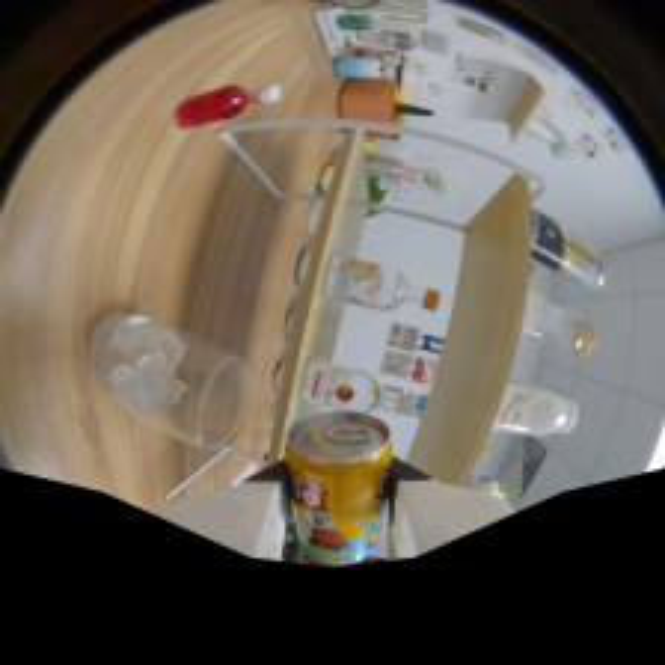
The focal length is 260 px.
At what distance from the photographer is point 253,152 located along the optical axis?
0.282 metres

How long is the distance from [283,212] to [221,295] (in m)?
0.219

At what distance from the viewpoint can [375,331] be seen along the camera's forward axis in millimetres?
2007

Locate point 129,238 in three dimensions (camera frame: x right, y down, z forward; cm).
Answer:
(-17.2, -8.1, 15.6)

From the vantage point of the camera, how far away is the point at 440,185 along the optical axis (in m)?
1.162

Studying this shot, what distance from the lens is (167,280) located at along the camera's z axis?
223 millimetres

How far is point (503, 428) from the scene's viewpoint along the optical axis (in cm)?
19.2

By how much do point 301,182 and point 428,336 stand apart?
67.85 inches

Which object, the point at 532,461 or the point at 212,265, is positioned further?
the point at 532,461

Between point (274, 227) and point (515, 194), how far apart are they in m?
0.384

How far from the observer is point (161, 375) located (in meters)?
0.120

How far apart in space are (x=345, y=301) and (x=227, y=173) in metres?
0.223

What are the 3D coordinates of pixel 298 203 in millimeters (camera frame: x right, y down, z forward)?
(-72, -277, 496)

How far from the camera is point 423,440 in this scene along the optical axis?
0.330 meters

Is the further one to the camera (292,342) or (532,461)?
(532,461)

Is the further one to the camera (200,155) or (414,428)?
(414,428)

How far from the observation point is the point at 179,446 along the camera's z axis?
0.944ft
